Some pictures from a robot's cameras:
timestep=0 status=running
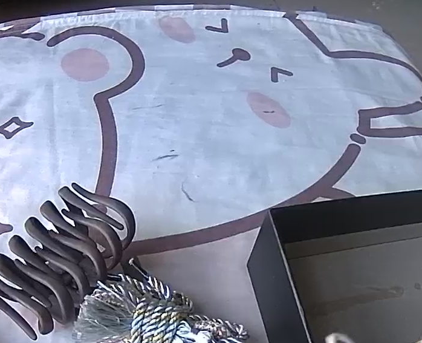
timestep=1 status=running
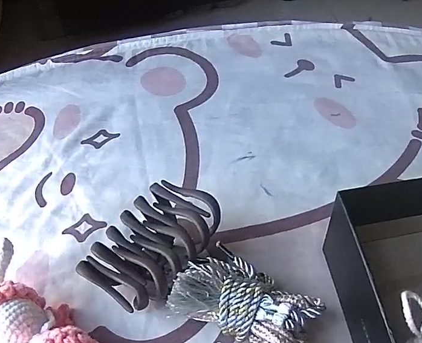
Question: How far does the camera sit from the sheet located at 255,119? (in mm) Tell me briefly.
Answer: That's 418 mm.

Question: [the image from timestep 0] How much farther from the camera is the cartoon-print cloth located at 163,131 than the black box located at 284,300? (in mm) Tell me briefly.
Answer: Roughly 135 mm.

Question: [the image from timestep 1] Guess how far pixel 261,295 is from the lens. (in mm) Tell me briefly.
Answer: The camera is 269 mm from pixel 261,295.

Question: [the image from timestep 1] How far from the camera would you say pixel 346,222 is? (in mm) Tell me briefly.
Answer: Pixel 346,222 sits about 261 mm away.

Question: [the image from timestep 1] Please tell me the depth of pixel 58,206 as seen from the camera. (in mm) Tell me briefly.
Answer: I'd estimate 369 mm.

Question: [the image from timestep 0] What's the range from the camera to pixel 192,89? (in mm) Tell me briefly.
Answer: 402 mm.

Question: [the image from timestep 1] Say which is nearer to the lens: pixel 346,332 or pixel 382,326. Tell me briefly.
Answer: Pixel 382,326 is closer.

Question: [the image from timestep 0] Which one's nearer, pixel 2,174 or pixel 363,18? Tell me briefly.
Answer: Pixel 2,174, I think.

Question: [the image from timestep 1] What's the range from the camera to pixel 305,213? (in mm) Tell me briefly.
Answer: Around 344 mm.

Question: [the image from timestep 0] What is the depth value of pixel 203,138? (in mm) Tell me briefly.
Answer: The camera is 366 mm from pixel 203,138.

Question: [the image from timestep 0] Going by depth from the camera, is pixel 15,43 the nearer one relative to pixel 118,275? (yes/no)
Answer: No

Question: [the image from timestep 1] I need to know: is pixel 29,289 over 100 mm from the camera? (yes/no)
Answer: Yes

